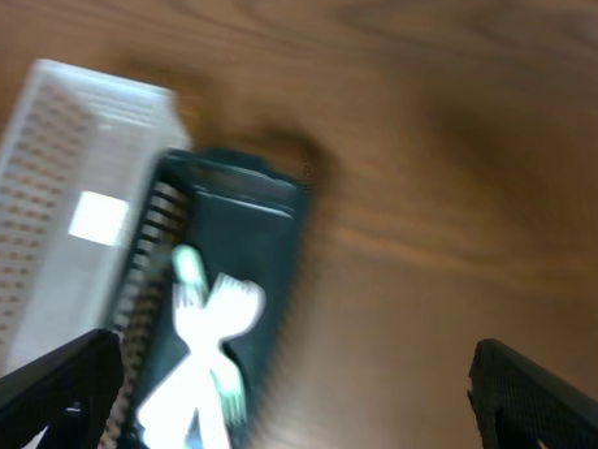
Relative to the end effector, the basket at x=34, y=266 falls on the left.
The basket at x=34, y=266 lies at roughly 0.396m from the camera.
